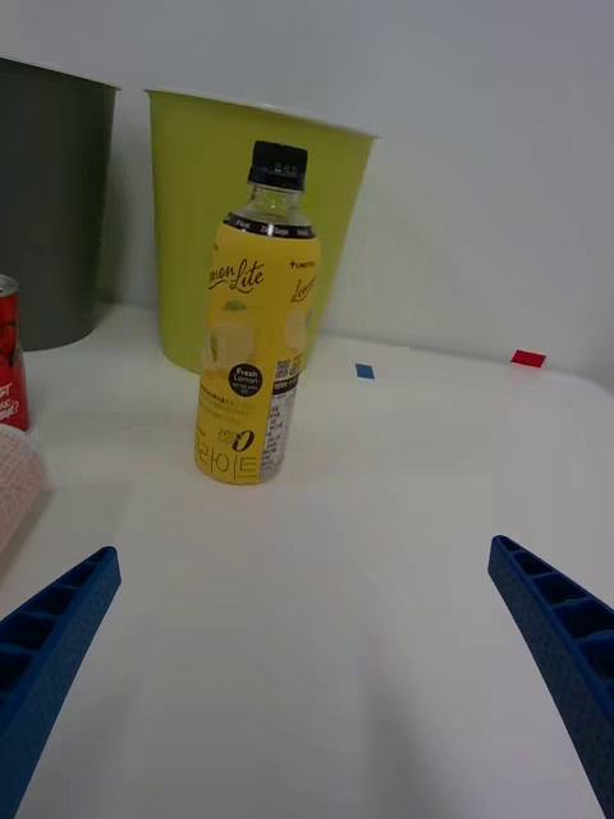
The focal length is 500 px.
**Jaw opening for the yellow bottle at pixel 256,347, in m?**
roughly 0.058 metres

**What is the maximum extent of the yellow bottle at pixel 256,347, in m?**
roughly 0.205 metres

